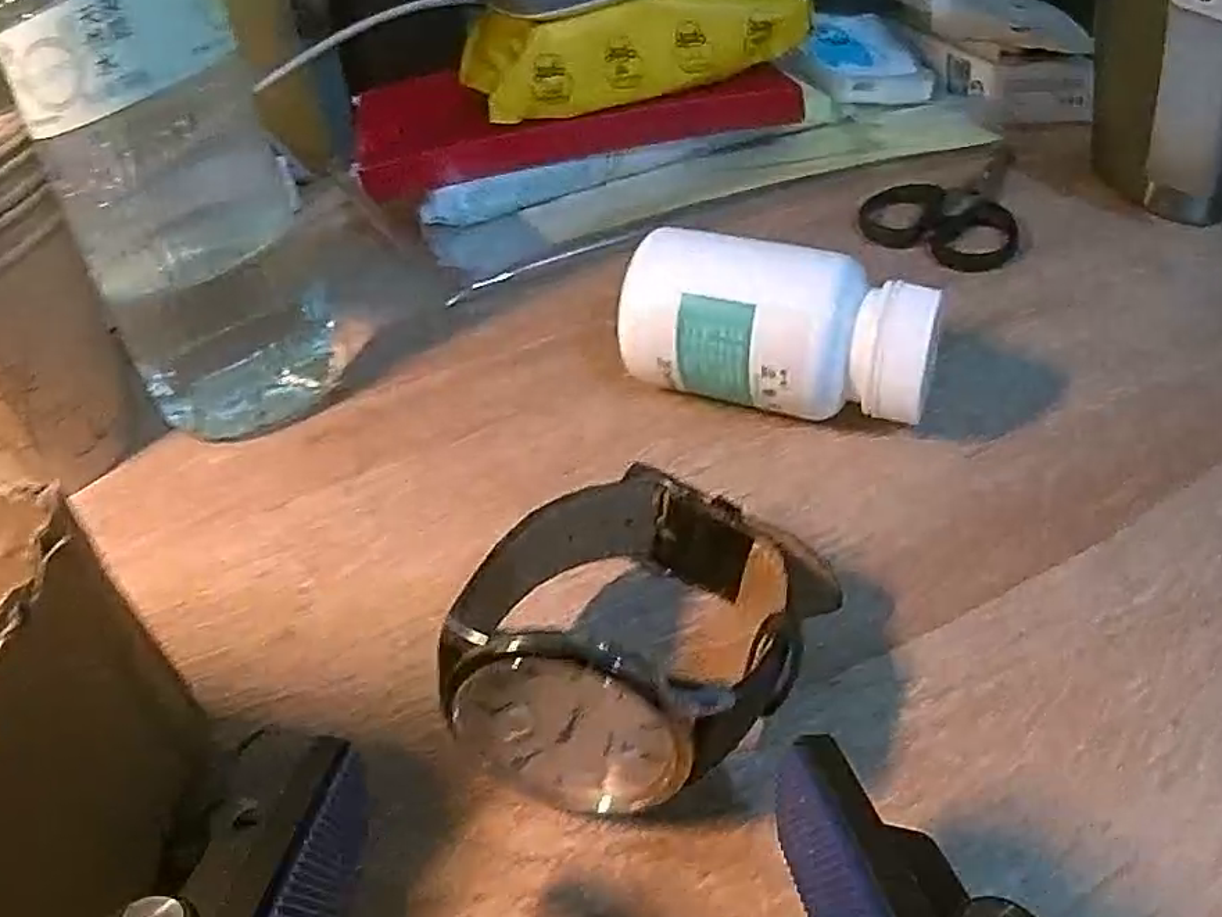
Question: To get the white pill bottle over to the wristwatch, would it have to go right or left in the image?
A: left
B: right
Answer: A

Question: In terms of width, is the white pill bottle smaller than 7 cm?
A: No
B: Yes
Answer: B

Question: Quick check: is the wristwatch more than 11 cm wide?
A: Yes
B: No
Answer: B

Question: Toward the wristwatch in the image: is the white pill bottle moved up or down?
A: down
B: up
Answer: A

